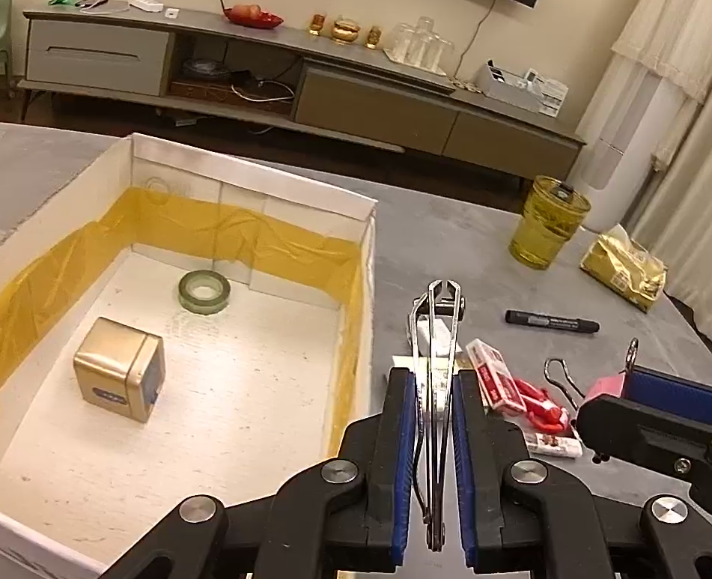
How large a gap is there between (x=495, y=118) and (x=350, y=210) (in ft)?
4.798

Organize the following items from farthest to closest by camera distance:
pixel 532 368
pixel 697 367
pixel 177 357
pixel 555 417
pixel 697 367
pixel 532 368
pixel 555 417
pixel 177 357

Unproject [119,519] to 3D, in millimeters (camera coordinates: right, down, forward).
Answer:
(-152, 142, 233)

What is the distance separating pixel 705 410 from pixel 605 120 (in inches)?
76.52

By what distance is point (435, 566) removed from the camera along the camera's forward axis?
263 millimetres

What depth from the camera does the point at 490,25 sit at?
1679mm

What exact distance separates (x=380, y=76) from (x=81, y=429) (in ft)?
4.946

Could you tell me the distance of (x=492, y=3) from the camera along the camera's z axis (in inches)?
63.46

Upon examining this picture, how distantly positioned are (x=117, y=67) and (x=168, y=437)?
5.078 feet

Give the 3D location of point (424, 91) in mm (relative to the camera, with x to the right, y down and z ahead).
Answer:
(233, -711, 1537)

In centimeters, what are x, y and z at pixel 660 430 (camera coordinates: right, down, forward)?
(8.9, 4.4, 11.1)

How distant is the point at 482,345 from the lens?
0.395m

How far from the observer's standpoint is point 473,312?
495mm

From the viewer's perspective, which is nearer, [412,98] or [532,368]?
[532,368]

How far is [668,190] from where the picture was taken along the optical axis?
1.695m

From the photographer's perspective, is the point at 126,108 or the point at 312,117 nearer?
the point at 312,117

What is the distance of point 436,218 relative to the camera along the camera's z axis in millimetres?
648

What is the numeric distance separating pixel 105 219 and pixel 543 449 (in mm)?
414

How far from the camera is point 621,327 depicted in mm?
555

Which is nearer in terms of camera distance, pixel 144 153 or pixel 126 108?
pixel 144 153

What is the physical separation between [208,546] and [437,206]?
65.2cm

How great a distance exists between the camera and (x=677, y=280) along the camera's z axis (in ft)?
5.455

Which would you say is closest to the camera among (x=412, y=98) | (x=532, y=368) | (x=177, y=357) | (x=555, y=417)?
(x=177, y=357)
